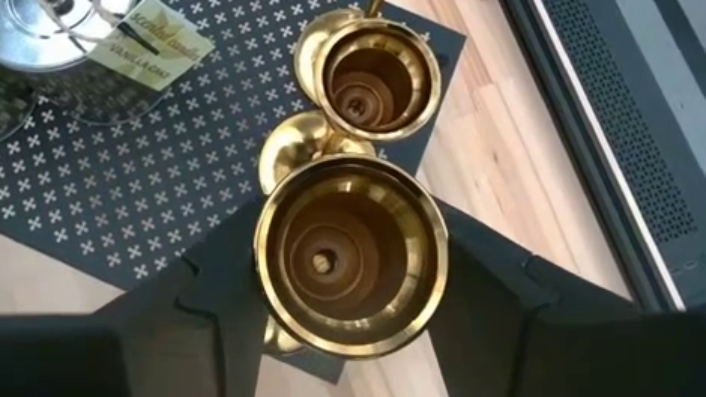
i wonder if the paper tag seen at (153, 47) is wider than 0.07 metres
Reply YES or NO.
NO

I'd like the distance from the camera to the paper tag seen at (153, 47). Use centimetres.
approx. 20.1 centimetres

